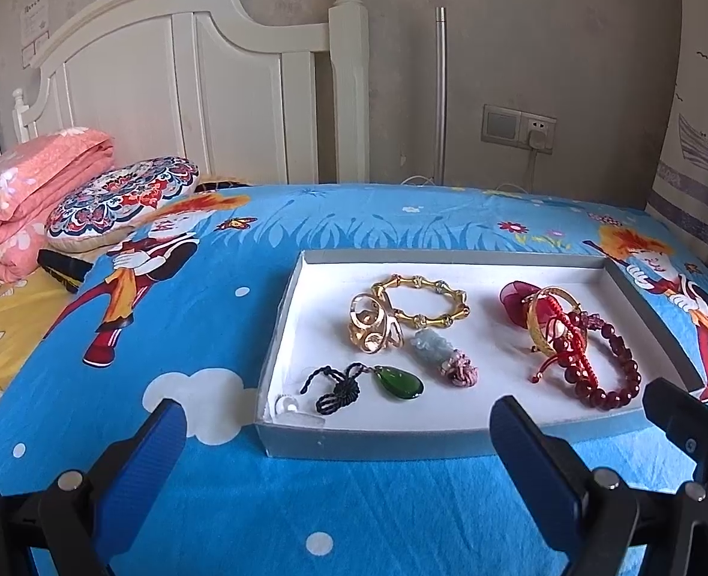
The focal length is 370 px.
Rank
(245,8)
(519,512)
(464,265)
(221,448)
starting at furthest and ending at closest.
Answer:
(245,8), (464,265), (221,448), (519,512)

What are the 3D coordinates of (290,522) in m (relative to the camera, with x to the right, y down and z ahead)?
(-0.030, 0.112, 0.150)

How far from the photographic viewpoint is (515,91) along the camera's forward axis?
684 mm

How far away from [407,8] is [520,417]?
857 millimetres

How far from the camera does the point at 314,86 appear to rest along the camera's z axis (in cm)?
75.0

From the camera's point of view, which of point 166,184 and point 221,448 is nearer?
point 221,448

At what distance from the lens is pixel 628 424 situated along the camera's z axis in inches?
6.61

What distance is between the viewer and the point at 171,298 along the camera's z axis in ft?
0.98

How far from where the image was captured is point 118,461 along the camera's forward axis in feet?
0.22

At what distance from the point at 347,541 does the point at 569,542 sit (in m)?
0.12

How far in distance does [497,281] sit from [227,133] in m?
0.82

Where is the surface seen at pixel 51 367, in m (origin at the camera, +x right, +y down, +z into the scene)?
(-0.246, 0.063, 0.222)

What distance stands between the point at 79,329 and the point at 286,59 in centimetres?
73.0

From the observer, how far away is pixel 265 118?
81.8 cm

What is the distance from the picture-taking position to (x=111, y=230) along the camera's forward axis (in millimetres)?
568

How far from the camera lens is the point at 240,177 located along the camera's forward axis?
3.021ft

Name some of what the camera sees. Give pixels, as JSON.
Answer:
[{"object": "paper notice", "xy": [35, 16]}]

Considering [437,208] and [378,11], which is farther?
[378,11]
